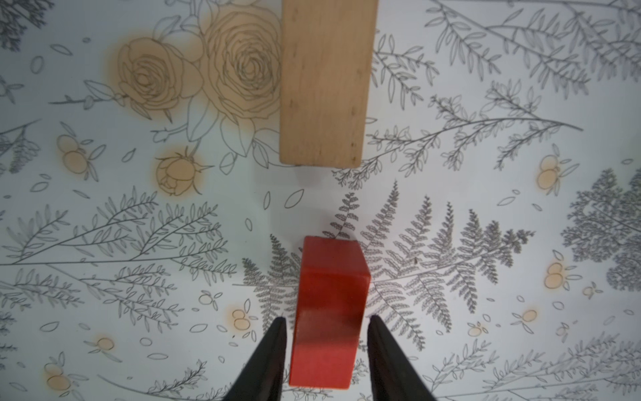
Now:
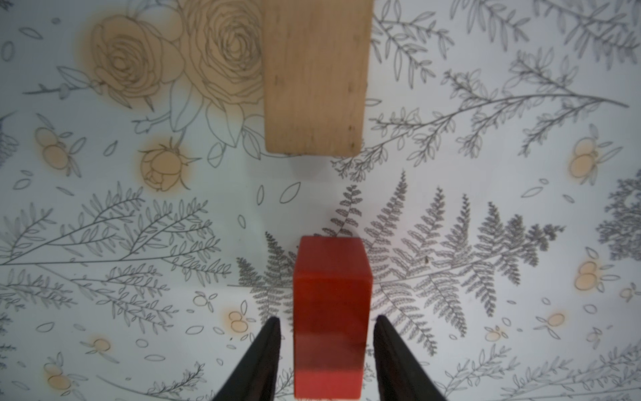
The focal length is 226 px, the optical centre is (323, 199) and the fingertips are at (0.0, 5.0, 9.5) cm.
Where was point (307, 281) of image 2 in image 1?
[309, 279]
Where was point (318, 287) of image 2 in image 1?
[319, 285]
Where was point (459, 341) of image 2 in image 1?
[445, 336]
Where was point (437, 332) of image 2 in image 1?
[425, 328]
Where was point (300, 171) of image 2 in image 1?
[304, 179]
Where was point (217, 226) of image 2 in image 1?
[225, 228]
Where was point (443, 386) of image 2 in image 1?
[431, 379]
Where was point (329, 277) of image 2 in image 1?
[331, 273]
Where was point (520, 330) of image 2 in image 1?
[499, 326]
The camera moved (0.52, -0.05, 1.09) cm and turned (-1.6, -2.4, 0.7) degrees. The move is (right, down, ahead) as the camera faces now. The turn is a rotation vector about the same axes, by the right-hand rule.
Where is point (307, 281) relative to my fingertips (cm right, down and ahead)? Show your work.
In image 1: (309, 279)
Lens distortion: small, but non-square pixels can throw off triangulation
Estimated depth: about 7.9 cm
Right of the camera: about -0.6 cm
Down from the camera: about 2.7 cm
Offset = (right, down, depth) - fingertips = (-0.6, 2.7, 7.9) - (0.0, 5.0, 9.5) = (-0.6, -2.3, -1.6) cm
Between the fingers? no
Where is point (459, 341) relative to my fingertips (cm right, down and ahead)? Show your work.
In image 1: (445, 336)
Lens distortion: small
Corrected for the turn = (445, 336) rotated by (1.6, 2.4, -0.7) degrees = (457, 329)
Parallax in y = 329 - 341 = -12 px
Pixels from centre = 329 - 199 = 130 px
Depth = (focal length * move down - pixels from centre * move ahead) / parallax = (226 * (-0.05) - 130 * 1.09) / (-12) = (-11.3 - 141.7) / (-12) = -153 / (-12) = 12.8 cm
Right of the camera: about 7.7 cm
Down from the camera: about 7.6 cm
Offset = (right, down, depth) - fingertips = (7.7, 7.6, 12.8) - (0.0, 5.0, 9.5) = (7.7, 2.6, 3.3) cm
Between the fingers? no
